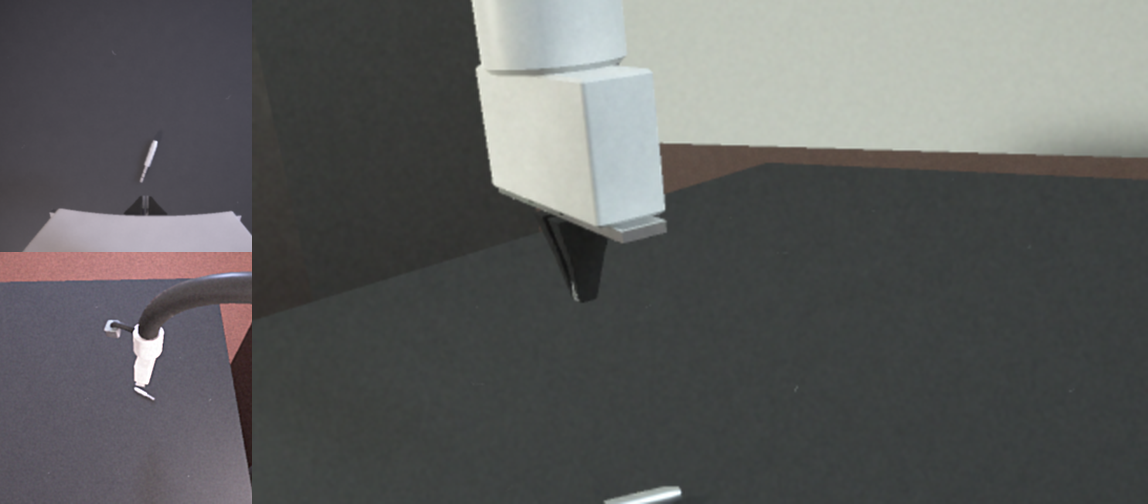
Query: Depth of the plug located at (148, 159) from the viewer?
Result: 26.3 cm.
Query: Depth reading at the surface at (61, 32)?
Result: 28.2 cm.
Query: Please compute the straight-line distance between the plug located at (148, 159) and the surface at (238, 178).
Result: 15.9 cm.
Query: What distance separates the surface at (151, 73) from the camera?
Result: 26.2 cm.
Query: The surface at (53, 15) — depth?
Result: 28.4 cm.
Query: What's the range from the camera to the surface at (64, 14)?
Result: 27.9 cm.
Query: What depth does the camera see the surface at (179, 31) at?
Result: 24.9 cm.
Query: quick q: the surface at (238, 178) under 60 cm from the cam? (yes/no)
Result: Yes.
